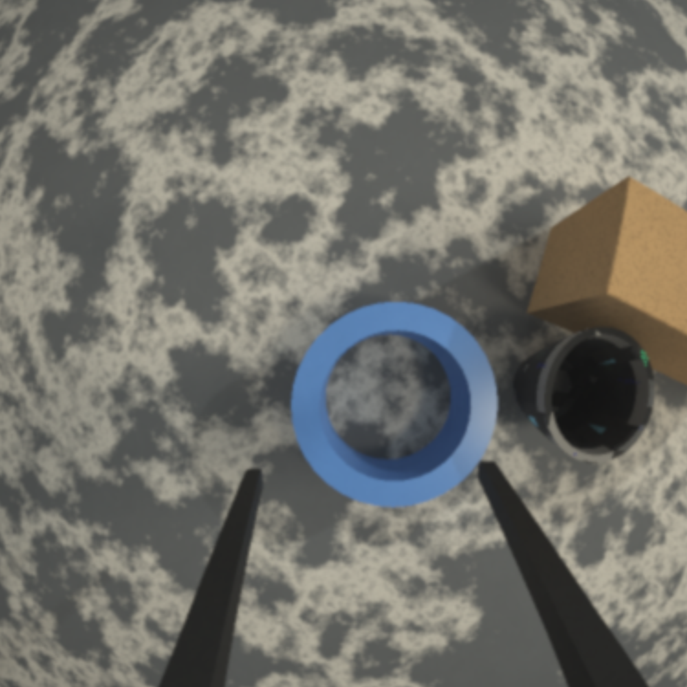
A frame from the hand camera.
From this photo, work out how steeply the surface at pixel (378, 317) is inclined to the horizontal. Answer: approx. 0 deg
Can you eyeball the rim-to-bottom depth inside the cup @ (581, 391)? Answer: approx. 2.8 in
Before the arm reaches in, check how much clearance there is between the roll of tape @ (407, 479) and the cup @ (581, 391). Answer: approx. 0.7 in
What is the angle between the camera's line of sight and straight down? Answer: approx. 2 deg
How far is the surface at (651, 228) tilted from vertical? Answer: approx. 90 deg
